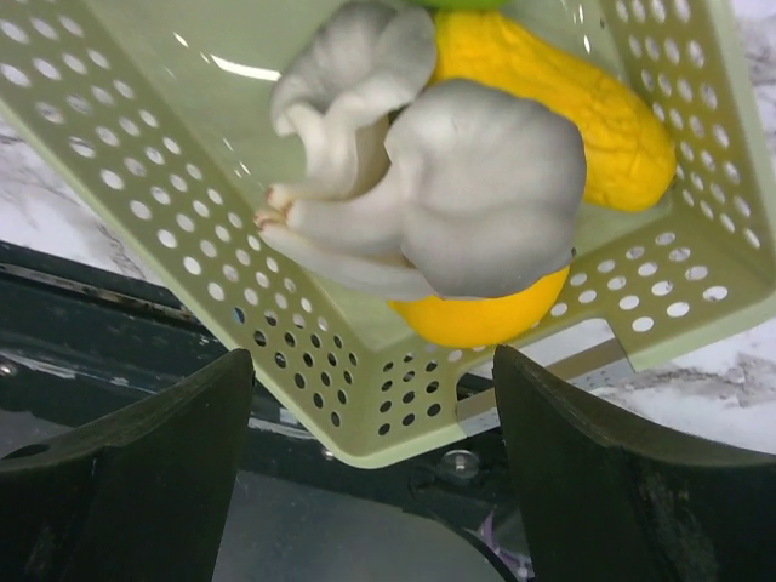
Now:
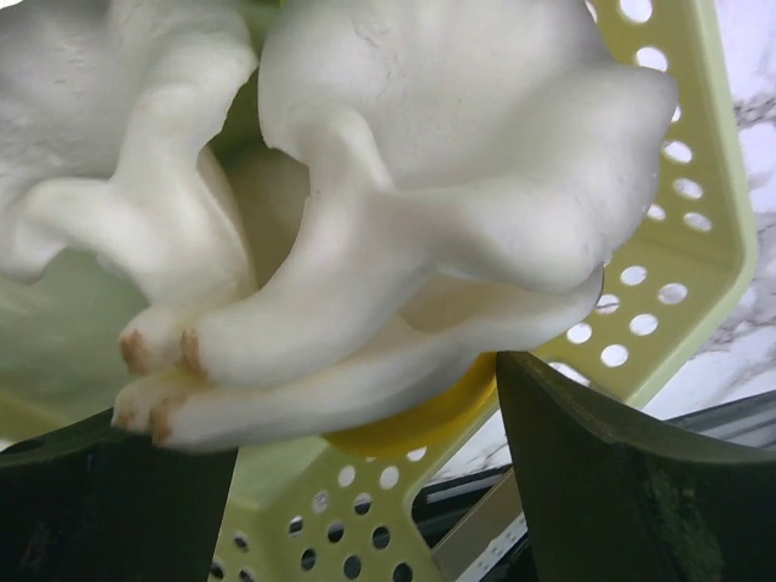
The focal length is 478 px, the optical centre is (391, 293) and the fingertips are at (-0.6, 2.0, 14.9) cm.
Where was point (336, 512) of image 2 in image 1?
[414, 366]
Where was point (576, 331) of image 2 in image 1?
[626, 301]
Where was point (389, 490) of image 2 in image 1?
[452, 362]
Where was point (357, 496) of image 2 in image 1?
[430, 361]
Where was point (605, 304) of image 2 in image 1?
[660, 288]
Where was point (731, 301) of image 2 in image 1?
[762, 313]
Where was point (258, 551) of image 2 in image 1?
[361, 370]
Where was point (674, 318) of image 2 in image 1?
[704, 310]
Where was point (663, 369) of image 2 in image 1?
[676, 342]
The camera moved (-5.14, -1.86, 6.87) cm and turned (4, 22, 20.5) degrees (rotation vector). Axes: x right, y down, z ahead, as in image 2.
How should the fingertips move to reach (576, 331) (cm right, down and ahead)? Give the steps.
Match in image 1: (626, 301)
Lens distortion: small
Without the rotation = (626, 301) rotated by (-4, -22, -20.5) degrees = (424, 288)
Shift in x = 424 - 576 = -152 px
Pixels from centre = 424 - 391 = 33 px
Depth = (focal length * move right - pixels from centre * move ahead) / shift = (478 * (-5.14) - 33 * 6.87) / (-152) = (-2456.92 - 226.71) / (-152) = -2683.63 / (-152) = 17.7 cm
Right of the camera = (x - centre x) * depth / focal length = (576 - 391) * 17.7 / 478 = 6.9 cm
Down from the camera = (y - centre y) * depth / focal length = (331 - 293) * 17.7 / 478 = 1.4 cm
From the fingertips = (right, down, depth) - fingertips = (6.9, 1.4, 17.7) - (-0.6, 2.0, 14.9) = (7.5, -0.6, 2.8) cm
Would closing now pinch that exact spot? no
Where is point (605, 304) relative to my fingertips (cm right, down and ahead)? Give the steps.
Match in image 1: (660, 288)
Lens distortion: small
Without the rotation = (660, 288) rotated by (-4, -22, -20.5) degrees = (445, 267)
Shift in x = 445 - 605 = -160 px
Pixels from centre = 445 - 391 = 54 px
Depth = (focal length * move right - pixels from centre * move ahead) / shift = (478 * (-5.14) - 54 * 6.87) / (-160) = (-2456.92 - 370.98) / (-160) = -2827.9 / (-160) = 17.7 cm
Right of the camera = (x - centre x) * depth / focal length = (605 - 391) * 17.7 / 478 = 7.9 cm
Down from the camera = (y - centre y) * depth / focal length = (304 - 293) * 17.7 / 478 = 0.4 cm
From the fingertips = (right, down, depth) - fingertips = (7.9, 0.4, 17.7) - (-0.6, 2.0, 14.9) = (8.5, -1.6, 2.8) cm
Would closing now pinch that exact spot? no
